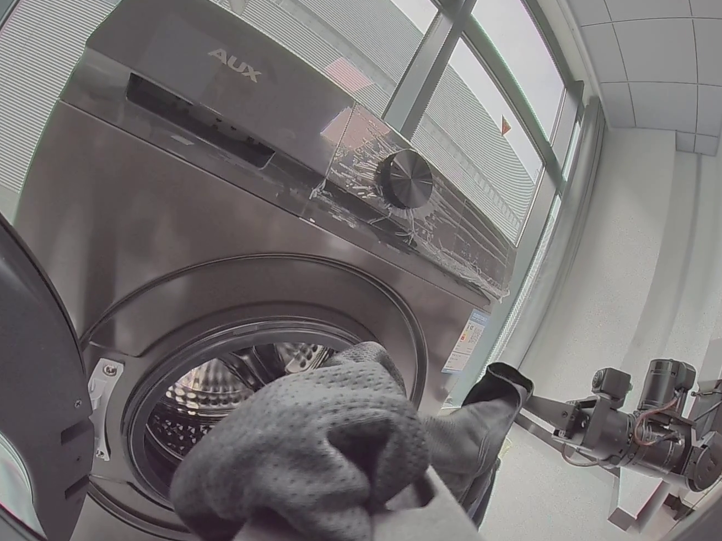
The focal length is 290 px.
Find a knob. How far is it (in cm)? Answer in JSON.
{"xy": [404, 175], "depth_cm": 26.7}
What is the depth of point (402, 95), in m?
1.106
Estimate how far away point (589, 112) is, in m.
1.905
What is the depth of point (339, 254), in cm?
27.1
